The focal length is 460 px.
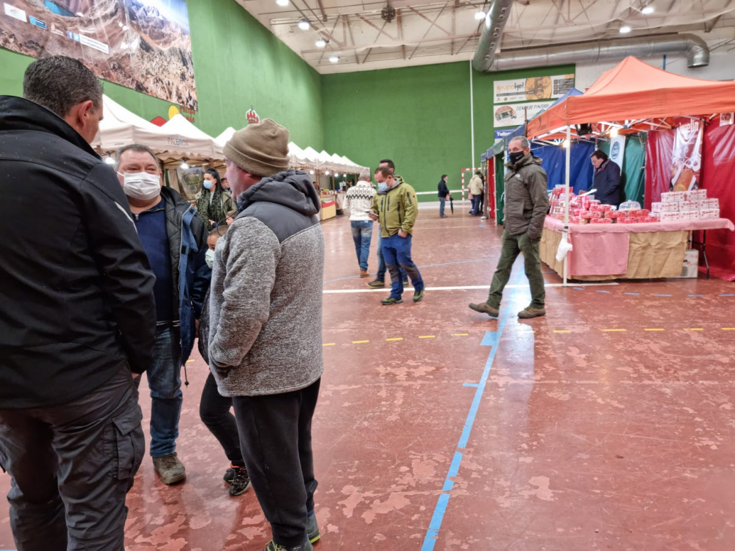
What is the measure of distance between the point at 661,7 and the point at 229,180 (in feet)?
71.2

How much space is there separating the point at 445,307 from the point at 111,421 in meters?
4.45

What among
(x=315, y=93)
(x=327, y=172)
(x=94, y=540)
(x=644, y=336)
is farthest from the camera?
(x=315, y=93)

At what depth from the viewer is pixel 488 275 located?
7.02 m

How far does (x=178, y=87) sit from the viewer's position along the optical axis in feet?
38.3

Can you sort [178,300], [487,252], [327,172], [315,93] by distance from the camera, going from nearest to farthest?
[178,300]
[487,252]
[327,172]
[315,93]

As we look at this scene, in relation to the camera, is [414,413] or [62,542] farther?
[414,413]

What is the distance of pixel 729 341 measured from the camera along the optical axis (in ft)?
12.9

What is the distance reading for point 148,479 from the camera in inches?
99.2

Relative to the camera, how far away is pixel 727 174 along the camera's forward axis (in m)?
6.31

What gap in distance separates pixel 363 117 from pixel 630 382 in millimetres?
23044

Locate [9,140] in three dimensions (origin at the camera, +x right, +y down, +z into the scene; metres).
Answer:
(-0.97, -0.37, 1.24)

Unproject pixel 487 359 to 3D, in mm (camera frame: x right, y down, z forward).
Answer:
(1018, 712, 3852)

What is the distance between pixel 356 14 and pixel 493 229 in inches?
434

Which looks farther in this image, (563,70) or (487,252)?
(563,70)

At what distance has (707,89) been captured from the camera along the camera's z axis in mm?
5375

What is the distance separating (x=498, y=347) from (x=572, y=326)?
97cm

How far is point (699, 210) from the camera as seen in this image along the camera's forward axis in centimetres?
602

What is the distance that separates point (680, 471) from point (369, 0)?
59.9ft

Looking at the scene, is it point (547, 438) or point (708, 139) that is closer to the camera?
point (547, 438)

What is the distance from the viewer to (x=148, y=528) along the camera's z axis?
213 centimetres

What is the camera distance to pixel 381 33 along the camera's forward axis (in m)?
19.9

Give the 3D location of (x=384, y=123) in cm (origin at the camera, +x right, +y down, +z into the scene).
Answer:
(89, -804, 2405)
